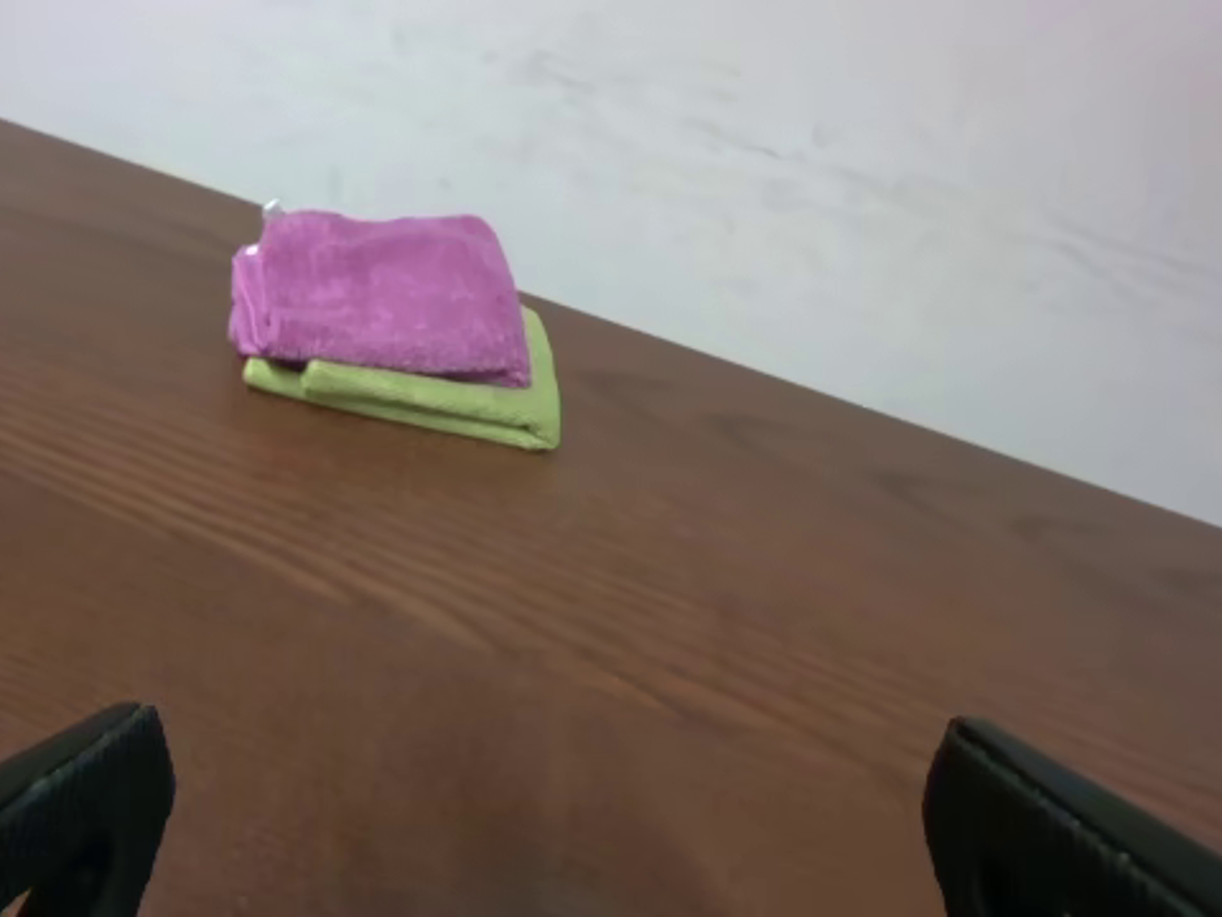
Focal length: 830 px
Operator: How long is the purple cloth located at (370, 294) physically?
Robot: The physical length of the purple cloth located at (370, 294) comes to roughly 15.4 centimetres.
Operator: Checking: how far is the purple cloth located at (370, 294) from my camera right now?
Robot: The purple cloth located at (370, 294) has a depth from the camera of 44.9 centimetres.
Operator: I want to know how far the purple cloth located at (370, 294) is from the green cloth located at (490, 411).
Robot: The purple cloth located at (370, 294) and the green cloth located at (490, 411) are 9.3 centimetres apart.
